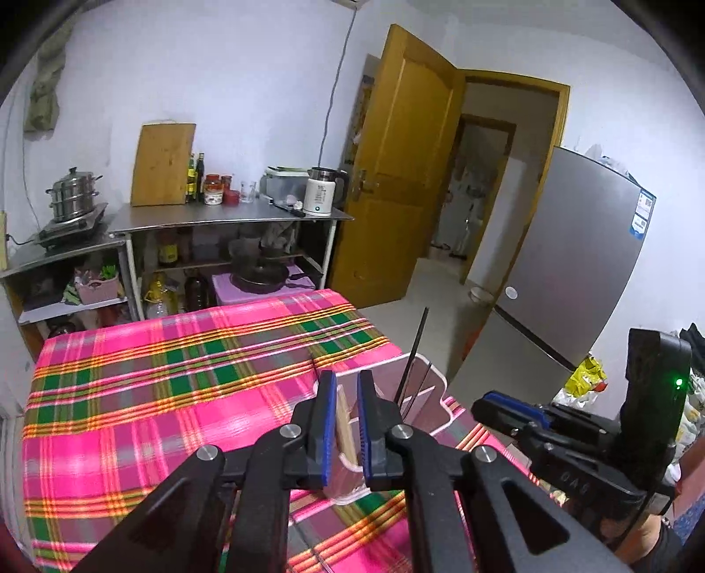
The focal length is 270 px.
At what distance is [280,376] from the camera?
0.43 m

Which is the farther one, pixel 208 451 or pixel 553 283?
pixel 553 283

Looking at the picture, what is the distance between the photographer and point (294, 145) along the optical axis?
1415 millimetres

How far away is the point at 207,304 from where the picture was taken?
147.3 centimetres

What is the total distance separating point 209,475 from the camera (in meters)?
0.06

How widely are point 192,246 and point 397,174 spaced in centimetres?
129.2

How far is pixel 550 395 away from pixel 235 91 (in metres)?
2.16

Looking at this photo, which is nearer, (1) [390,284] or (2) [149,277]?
(2) [149,277]

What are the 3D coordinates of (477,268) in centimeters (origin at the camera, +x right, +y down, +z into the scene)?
(149.3, -46.8, 289.4)

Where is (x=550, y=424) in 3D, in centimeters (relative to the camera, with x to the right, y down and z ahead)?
(15.3, 8.8, 15.1)

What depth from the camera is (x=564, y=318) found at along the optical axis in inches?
32.62

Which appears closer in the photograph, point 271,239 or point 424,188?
point 271,239

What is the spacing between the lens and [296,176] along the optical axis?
1300 millimetres

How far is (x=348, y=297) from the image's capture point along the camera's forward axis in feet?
6.24

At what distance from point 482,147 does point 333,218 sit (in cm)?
279.5

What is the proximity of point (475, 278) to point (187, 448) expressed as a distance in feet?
10.53

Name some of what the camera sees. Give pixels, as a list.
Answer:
- light wooden chopstick (345, 425)

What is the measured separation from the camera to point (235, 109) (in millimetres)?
1089
